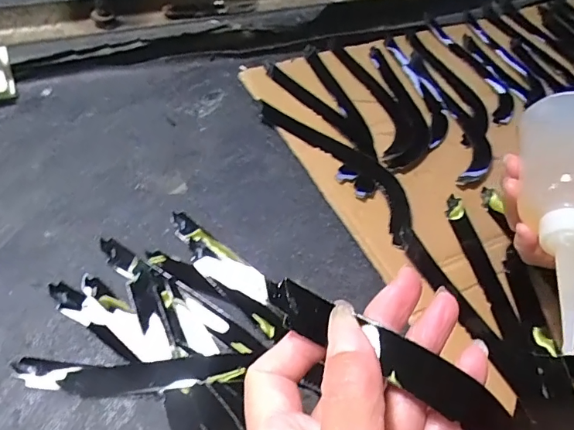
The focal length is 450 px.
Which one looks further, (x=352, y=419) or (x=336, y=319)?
(x=336, y=319)

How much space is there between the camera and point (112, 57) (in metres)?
0.523

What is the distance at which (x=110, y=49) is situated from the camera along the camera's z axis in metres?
0.527

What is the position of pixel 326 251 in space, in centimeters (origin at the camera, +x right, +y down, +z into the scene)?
(3.2, 3.0, 36.4)

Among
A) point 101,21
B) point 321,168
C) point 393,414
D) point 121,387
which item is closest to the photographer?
point 393,414

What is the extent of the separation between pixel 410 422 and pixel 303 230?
0.739ft

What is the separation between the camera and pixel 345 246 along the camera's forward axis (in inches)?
14.52

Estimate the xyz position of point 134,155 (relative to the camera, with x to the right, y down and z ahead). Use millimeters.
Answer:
(-142, -56, 420)

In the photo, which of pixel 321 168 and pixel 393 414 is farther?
pixel 321 168

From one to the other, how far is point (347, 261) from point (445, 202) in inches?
4.28

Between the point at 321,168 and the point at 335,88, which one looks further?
the point at 335,88

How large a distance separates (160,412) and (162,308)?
68mm

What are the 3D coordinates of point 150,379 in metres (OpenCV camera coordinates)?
(-0.088, 0.106, 0.292)

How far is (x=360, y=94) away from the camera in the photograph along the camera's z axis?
0.489 metres

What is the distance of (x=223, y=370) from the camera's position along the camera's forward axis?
0.952 ft

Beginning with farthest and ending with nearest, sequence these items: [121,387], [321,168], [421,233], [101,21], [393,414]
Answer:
1. [101,21]
2. [321,168]
3. [421,233]
4. [121,387]
5. [393,414]

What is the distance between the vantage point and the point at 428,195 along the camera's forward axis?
0.402m

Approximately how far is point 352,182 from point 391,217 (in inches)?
1.85

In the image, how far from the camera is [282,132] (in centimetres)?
44.3

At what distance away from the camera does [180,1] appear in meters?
0.502

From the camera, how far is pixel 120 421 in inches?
11.06

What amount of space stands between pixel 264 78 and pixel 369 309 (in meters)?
0.368

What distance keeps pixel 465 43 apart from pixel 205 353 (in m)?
0.505
